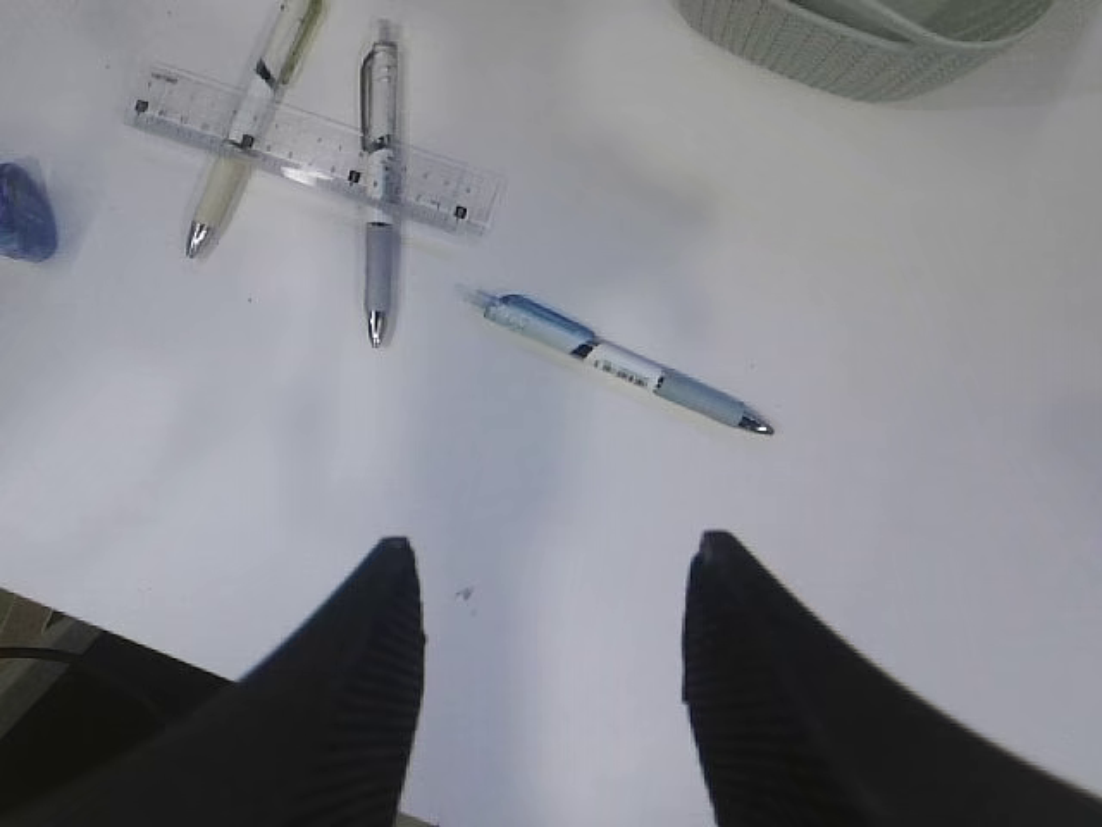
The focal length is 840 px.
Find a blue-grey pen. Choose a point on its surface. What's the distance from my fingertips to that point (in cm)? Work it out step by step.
Where the fingertips would meet: pixel (546, 558), depth ≈ 12.1 cm
Blue-grey pen: pixel (526, 317), depth ≈ 37.5 cm
Forward = object depth - fingertip depth = 37.5 - 12.1 = 25.4 cm
Right of the fingertips ≈ -1.2 cm
Down from the fingertips ≈ -5.3 cm
Distance = √(forward² + right² + down²) = √(25.4² + (-1.2)² + (-5.3)²) = 26.0 cm
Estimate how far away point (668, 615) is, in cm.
37.4
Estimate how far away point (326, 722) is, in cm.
7.5
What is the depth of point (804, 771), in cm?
7.2
